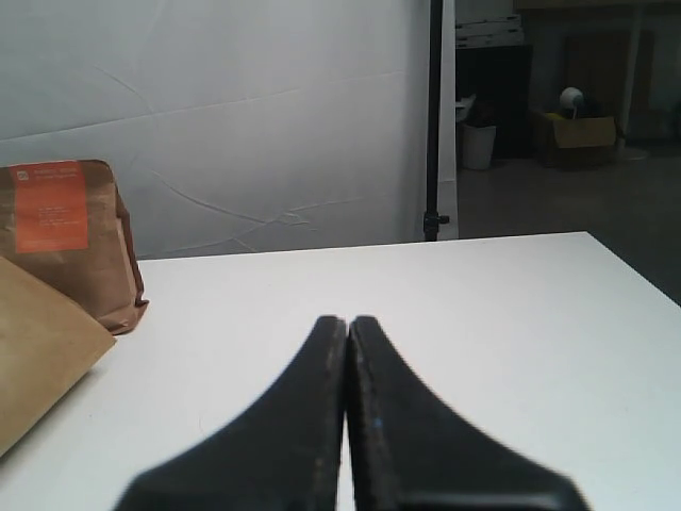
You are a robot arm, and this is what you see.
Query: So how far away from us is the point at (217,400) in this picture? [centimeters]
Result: Estimated at 42.2 cm.
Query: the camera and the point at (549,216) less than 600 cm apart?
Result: yes
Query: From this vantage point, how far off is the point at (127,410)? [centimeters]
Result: I'd say 41.7 cm.
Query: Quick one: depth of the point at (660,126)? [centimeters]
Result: 308.6 cm from the camera.
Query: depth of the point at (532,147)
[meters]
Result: About 3.199 m from the camera.
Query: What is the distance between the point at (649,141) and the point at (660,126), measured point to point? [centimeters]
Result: Straight line: 9.8 cm.
